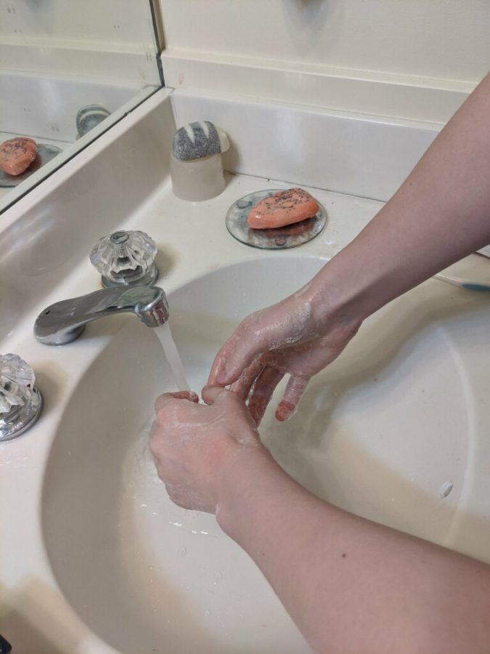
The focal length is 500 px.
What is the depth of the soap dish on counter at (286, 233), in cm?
57.5
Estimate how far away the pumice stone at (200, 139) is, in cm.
58.3
